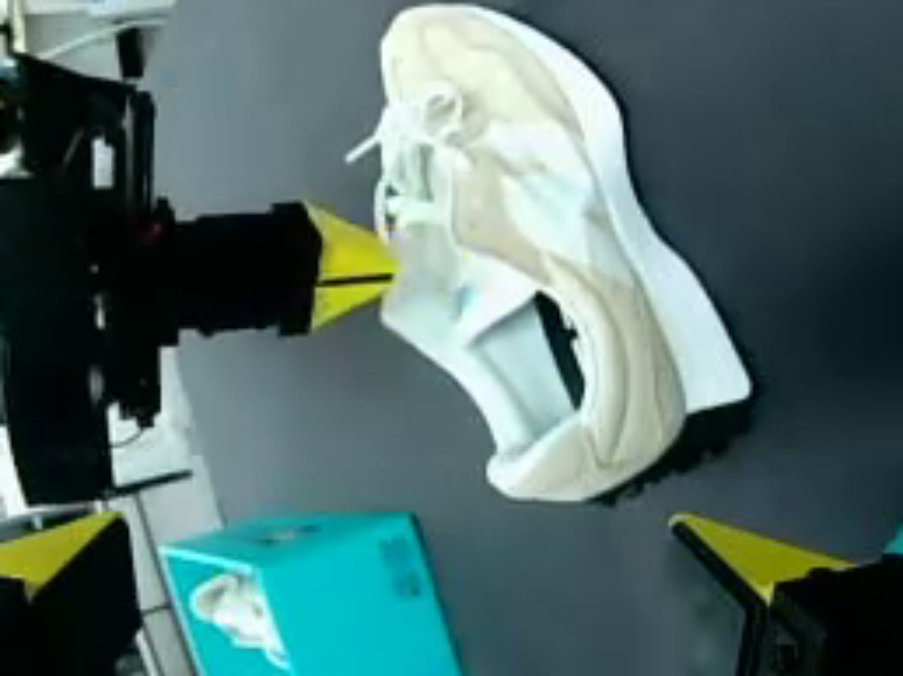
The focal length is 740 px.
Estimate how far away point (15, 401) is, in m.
0.170
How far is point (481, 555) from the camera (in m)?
0.506
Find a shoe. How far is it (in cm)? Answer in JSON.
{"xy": [526, 180], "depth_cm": 32.4}
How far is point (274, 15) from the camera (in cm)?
66.8
